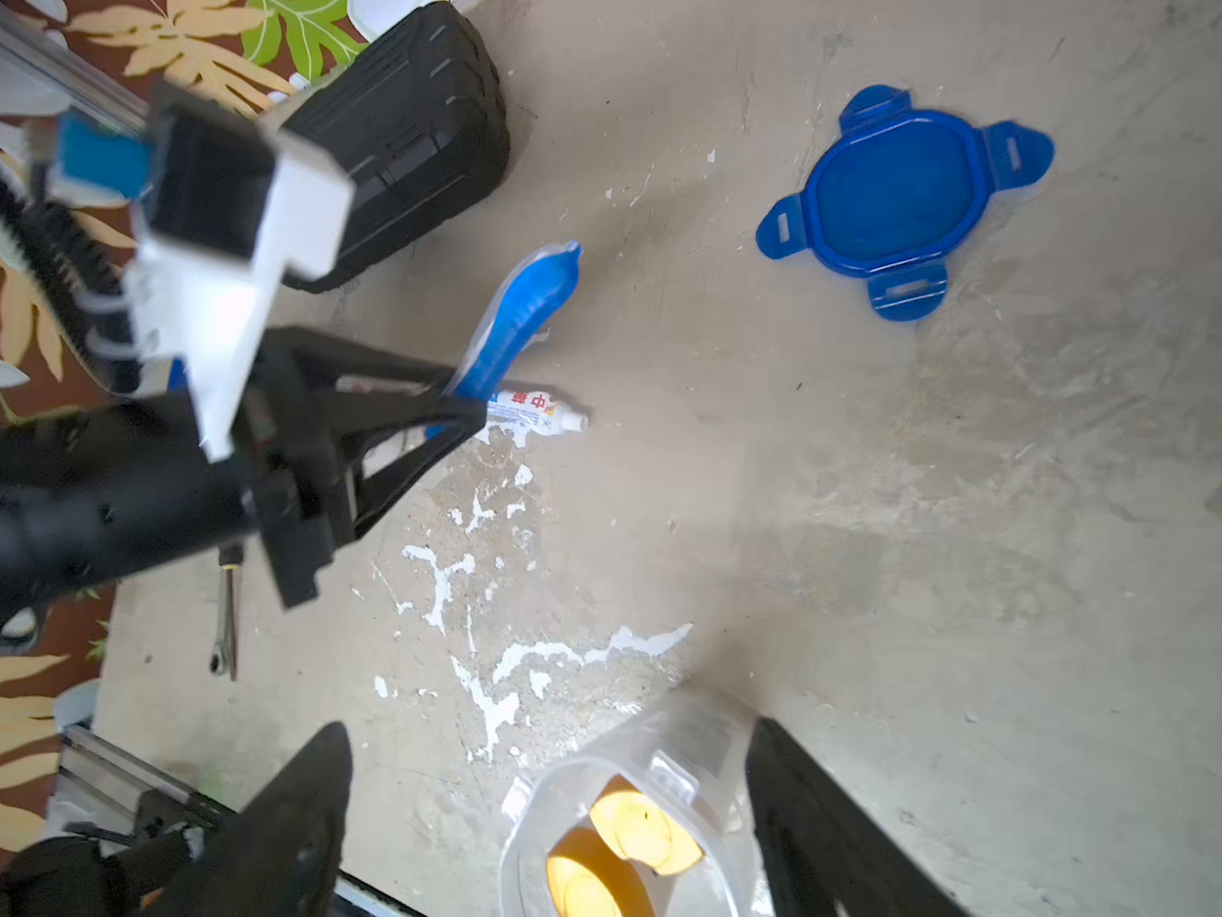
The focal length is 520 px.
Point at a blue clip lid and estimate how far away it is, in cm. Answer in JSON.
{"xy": [906, 179], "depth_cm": 27.3}
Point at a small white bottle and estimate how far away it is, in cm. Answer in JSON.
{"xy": [529, 409], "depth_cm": 35.8}
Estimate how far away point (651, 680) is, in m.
0.30
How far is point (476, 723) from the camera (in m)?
0.35
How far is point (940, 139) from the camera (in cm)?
26.7
